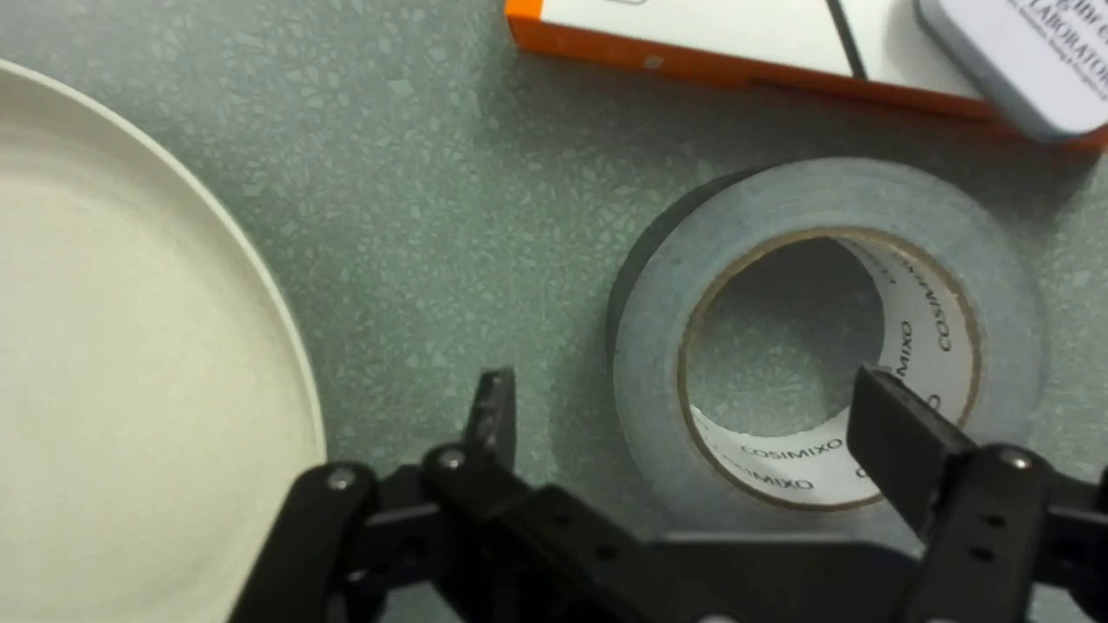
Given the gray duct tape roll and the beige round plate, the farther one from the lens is the beige round plate.
